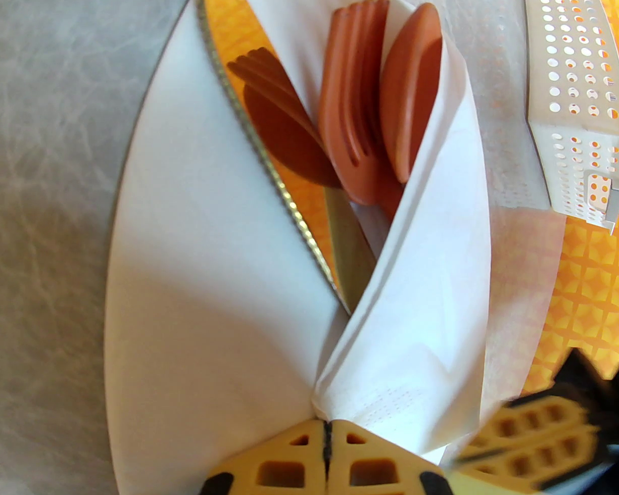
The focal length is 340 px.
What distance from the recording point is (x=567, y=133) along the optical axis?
167 mm

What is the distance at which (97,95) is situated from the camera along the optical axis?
4.0 cm

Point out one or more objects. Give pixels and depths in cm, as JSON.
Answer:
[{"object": "orange fork", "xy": [352, 116], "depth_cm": 7.1}, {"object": "reddish-brown spoon", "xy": [411, 91], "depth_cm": 7.0}, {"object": "napkin", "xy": [203, 242], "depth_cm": 5.9}]

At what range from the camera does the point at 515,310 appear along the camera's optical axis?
0.246m

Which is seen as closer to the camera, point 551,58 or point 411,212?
point 411,212

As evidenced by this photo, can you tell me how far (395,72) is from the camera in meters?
0.070

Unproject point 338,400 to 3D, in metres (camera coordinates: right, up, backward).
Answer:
(0.008, -0.043, -0.088)

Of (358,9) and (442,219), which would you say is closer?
(358,9)

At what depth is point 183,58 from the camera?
0.048 meters

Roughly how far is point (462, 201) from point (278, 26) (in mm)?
67

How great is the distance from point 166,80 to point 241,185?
0.96 inches

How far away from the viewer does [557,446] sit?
0.081 meters

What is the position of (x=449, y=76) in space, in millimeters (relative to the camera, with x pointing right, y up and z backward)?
(37, 46, -76)

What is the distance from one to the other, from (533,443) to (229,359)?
114 mm

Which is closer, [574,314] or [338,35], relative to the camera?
[338,35]

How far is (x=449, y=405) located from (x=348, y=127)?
0.107m

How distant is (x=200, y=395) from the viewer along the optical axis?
0.063 m

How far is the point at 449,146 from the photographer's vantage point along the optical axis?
81mm
